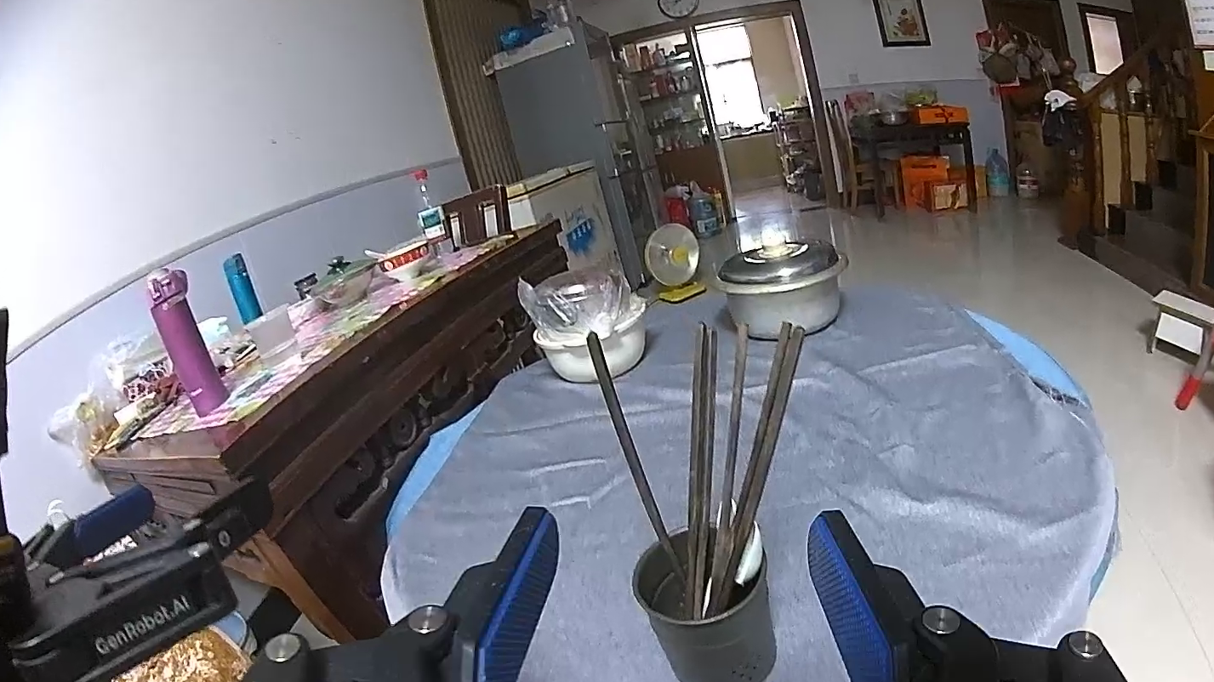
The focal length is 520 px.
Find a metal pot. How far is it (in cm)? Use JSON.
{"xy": [789, 281], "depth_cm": 73.2}
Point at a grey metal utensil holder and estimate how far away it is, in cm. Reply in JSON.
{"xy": [719, 656], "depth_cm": 27.8}
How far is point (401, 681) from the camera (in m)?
0.064
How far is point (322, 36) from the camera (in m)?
1.417
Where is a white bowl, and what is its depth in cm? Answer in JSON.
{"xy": [624, 349], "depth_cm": 78.3}
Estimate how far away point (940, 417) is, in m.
0.525
